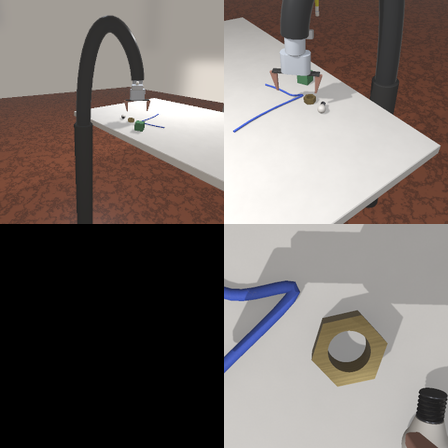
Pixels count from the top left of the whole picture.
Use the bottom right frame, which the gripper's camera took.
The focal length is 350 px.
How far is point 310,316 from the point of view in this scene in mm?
181

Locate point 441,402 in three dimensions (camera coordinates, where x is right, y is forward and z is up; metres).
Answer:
(0.051, 0.176, -0.032)

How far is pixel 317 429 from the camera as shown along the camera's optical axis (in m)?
0.20

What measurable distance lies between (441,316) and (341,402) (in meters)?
0.07

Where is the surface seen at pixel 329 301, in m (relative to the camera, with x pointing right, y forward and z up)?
(-0.003, 0.180, 0.018)

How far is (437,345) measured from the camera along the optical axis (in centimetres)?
18.8

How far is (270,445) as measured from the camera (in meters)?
0.20

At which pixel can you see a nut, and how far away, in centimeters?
(356, 366), 17.6 centimeters

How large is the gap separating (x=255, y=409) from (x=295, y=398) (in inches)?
0.89

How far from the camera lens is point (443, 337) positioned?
187 mm

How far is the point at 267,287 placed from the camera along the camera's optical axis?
0.560 ft

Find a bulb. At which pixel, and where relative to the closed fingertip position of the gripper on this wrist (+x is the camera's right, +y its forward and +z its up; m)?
(431, 417), offset (0.070, 0.040, 0.001)

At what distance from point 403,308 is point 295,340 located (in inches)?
2.30

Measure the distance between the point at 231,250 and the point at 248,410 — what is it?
0.09m

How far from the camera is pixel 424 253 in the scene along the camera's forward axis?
0.18 meters

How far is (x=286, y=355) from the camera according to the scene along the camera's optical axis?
0.605ft
